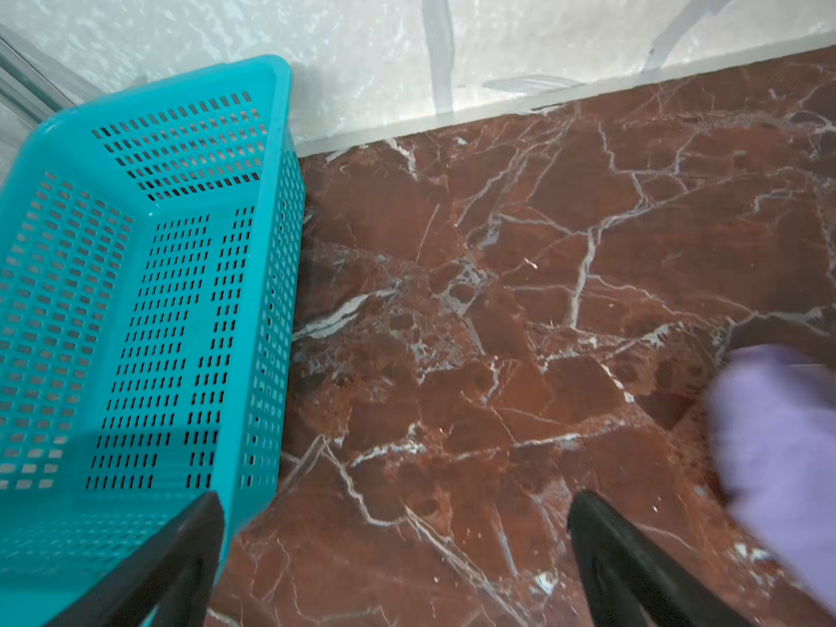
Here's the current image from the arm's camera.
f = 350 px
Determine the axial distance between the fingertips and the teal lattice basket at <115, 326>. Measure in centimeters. 24.9
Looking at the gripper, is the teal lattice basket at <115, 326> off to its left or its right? left
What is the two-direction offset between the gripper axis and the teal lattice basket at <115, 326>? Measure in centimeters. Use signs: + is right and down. [-27.6, 8.0]
